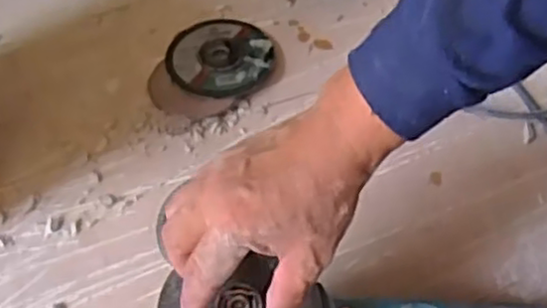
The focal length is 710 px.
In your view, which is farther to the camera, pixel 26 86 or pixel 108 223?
pixel 26 86

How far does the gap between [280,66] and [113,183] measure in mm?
188

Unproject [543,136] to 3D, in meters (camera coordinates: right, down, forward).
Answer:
(0.245, -0.016, 0.632)

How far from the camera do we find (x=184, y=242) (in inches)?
16.53

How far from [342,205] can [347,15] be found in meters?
0.351

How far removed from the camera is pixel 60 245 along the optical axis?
23.02 inches

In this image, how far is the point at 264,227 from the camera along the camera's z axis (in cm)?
39.0

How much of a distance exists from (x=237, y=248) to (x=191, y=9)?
0.370 metres

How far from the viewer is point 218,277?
403 millimetres

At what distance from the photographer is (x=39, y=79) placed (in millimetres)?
668

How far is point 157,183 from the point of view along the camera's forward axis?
1.991 feet

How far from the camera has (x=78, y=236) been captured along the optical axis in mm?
589

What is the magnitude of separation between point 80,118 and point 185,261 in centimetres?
26.7

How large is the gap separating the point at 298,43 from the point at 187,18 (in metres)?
0.114

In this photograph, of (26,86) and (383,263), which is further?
(26,86)

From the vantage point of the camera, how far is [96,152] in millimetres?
628

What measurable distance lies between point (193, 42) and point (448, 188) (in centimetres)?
27.6

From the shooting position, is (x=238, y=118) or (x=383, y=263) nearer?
(x=383, y=263)

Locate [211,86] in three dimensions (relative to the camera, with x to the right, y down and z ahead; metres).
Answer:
(-0.056, -0.061, 0.643)

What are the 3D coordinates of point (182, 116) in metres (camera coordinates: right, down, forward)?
(-0.081, -0.034, 0.635)

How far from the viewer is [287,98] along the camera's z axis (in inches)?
25.58
